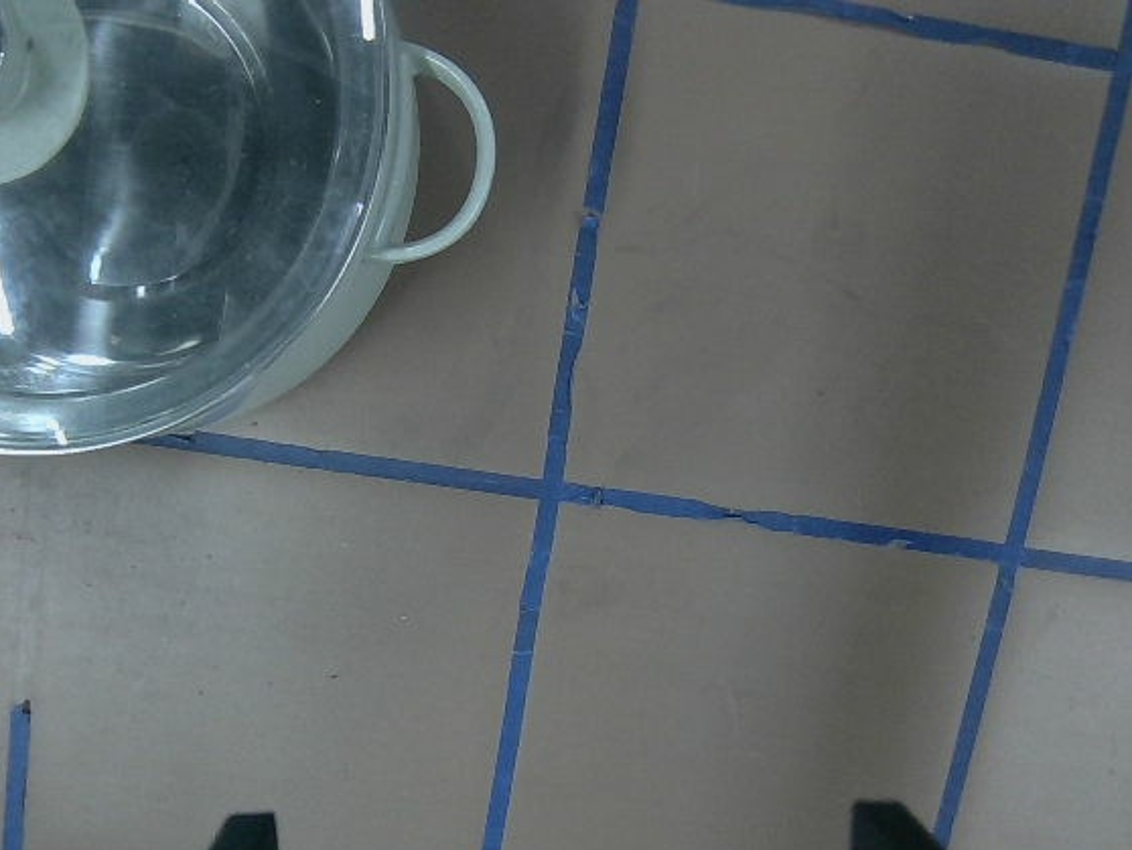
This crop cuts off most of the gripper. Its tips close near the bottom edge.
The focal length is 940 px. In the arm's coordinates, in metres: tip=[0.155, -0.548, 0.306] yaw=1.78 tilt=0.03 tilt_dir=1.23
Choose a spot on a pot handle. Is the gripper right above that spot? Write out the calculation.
Pot handle: pixel (429, 61)
Going straight down, the gripper lands at: (501, 539)
Offset right in the image ≈ -0.024 m
Offset up in the image ≈ 0.184 m
Image right, in the arm's axes = (cos(yaw), sin(yaw)) = (cos(1.78), sin(1.78)) = (-0.208, 0.978)
Image up, in the arm's axes = (-sin(yaw), cos(yaw)) = (-0.978, -0.208)
Move = offset right × image right + offset up × image up = -0.024 × (-0.208, 0.978) + 0.184 × (-0.978, -0.208) = (-0.175, -0.062) m
New position = tip + move = (0.155, -0.548) + (-0.175, -0.062) = (-0.020, -0.610) m
Distance to move = √((-0.175)² + (-0.062)²) = 0.186 m
Lined up (within 0.02 m)? 0.186 ≥ 0.02, so no
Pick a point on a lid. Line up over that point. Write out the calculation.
Lid: pixel (82, 303)
Going straight down, the gripper lands at: (501, 539)
Offset right in the image ≈ -0.162 m
Offset up in the image ≈ 0.111 m
Image right, in the arm's axes = (cos(yaw), sin(yaw)) = (cos(1.78), sin(1.78)) = (-0.208, 0.978)
Image up, in the arm's axes = (-sin(yaw), cos(yaw)) = (-0.978, -0.208)
Move = offset right × image right + offset up × image up = -0.162 × (-0.208, 0.978) + 0.111 × (-0.978, -0.208) = (-0.075, -0.182) m
New position = tip + move = (0.155, -0.548) + (-0.075, -0.182) = (0.080, -0.730) m
Distance to move = √((-0.075)² + (-0.182)²) = 0.197 m
Lined up already (within 0.02 m)? 0.197 ≥ 0.02, so no
